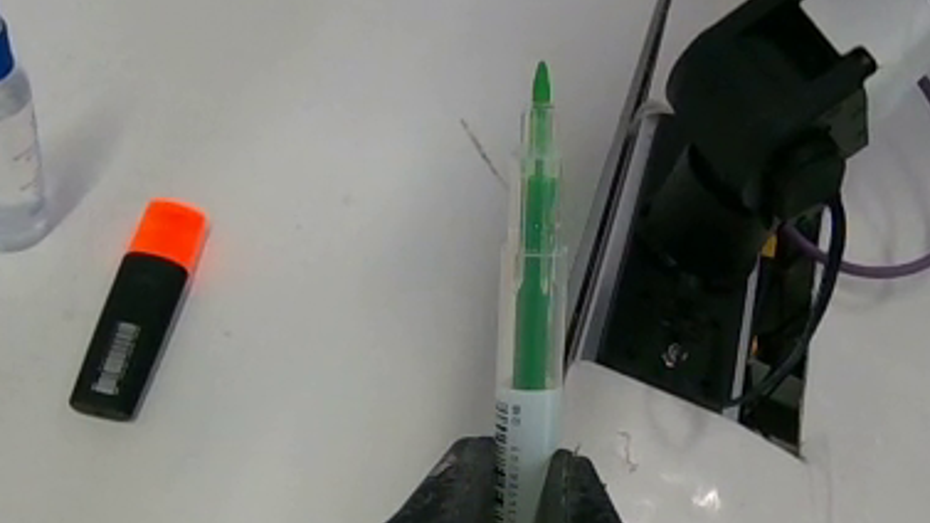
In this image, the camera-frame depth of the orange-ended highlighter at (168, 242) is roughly 415 millimeters.
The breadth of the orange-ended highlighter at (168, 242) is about 26 millimeters.
